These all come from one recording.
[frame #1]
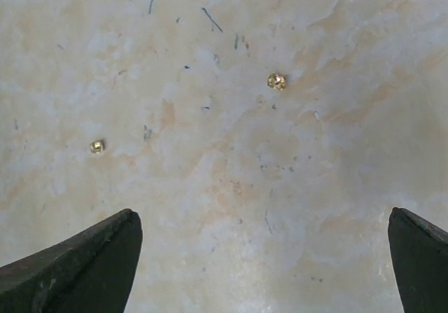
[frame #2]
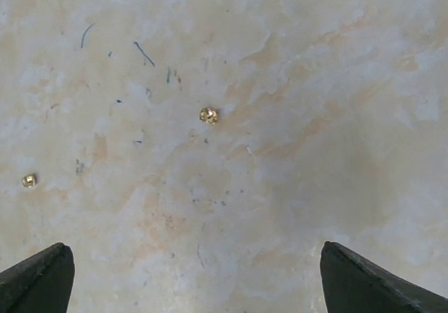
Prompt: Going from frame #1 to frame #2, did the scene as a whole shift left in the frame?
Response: Yes.

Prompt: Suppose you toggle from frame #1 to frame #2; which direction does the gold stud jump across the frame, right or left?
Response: Left.

